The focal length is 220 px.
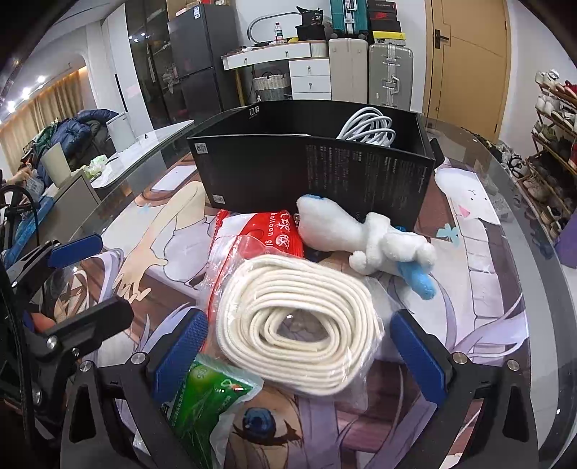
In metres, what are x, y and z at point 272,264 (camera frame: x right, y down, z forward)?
(-0.013, 0.007, 0.110)

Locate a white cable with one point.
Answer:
(368, 130)

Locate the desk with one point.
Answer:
[505, 259]

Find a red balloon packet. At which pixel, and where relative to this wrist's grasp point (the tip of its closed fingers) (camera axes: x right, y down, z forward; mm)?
(274, 234), offset (-16, -46, 5)

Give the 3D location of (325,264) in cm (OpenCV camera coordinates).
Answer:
(1.8, 1.0, 14.4)

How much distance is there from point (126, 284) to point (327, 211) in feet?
0.575

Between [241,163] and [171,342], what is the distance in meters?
0.125

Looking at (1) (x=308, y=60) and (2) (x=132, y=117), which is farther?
(2) (x=132, y=117)

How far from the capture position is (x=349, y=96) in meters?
1.469

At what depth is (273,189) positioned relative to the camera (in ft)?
0.502

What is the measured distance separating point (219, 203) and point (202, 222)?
0.024 m

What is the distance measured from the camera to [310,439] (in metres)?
0.078

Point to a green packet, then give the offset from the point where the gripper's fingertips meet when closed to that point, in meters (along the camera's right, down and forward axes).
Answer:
[205, 404], offset (-0.045, 0.037, -0.050)

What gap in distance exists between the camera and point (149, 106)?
1.927m

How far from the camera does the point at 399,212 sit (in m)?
0.125

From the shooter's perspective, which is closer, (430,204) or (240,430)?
(240,430)

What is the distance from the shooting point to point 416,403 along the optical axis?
8.2cm

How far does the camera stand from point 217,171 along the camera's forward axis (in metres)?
0.162

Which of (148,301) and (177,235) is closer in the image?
(148,301)

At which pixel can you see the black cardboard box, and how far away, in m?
(313,169), 0.128 m

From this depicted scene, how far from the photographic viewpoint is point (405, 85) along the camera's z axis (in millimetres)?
1206

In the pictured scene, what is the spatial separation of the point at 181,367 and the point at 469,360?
11.5 cm
